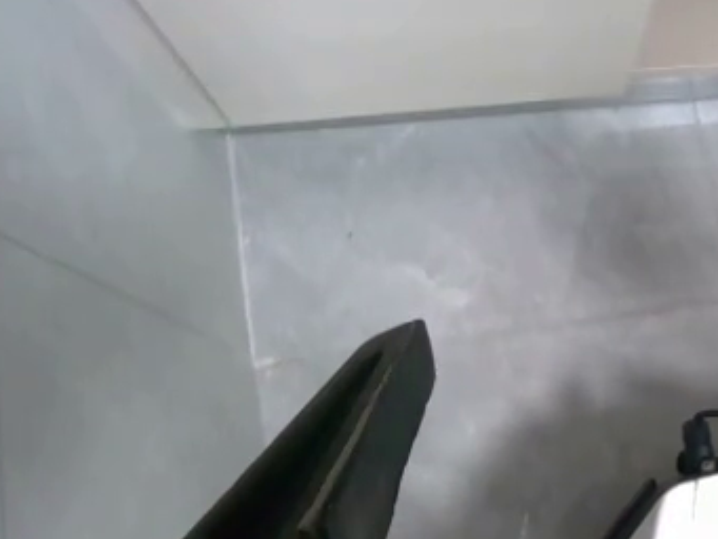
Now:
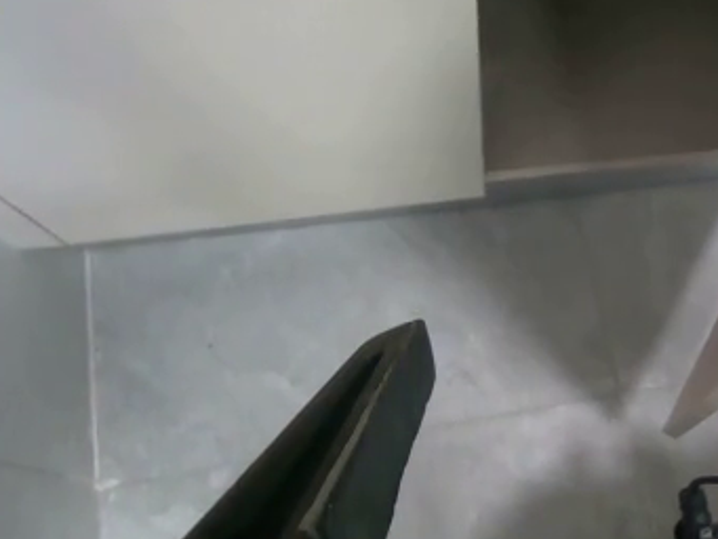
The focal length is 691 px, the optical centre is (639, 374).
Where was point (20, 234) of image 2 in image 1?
[194, 114]
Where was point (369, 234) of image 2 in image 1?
[498, 130]
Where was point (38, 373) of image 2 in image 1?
[208, 253]
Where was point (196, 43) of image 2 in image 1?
out of view
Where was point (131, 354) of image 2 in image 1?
[276, 240]
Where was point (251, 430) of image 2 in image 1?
[392, 319]
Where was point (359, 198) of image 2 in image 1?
[510, 90]
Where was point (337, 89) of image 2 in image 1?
out of view
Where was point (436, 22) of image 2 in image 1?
out of view
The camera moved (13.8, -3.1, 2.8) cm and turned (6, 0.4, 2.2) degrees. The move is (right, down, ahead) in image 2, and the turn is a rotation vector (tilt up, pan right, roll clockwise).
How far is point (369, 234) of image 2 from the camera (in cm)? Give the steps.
Match in image 1: (498, 130)
Lens distortion: small
With the camera's turn undone = (498, 130) rotated by (-6, -0.4, -2.2) degrees = (490, 214)
Shift in x = 490 - 369 = 121 px
Pixels from centre = 490 - 639 = -149 px
Depth = (focal length * move right - pixels from centre * move ahead) / shift = (691 * 13.8 - (-149) * 2.8) / 121 = (9535.8 - (-417.2)) / 121 = 9953 / 121 = 82.3 cm
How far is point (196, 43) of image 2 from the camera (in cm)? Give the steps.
Match in image 1: out of view, so can't triangulate
Estimated depth ≈ 45.6 cm
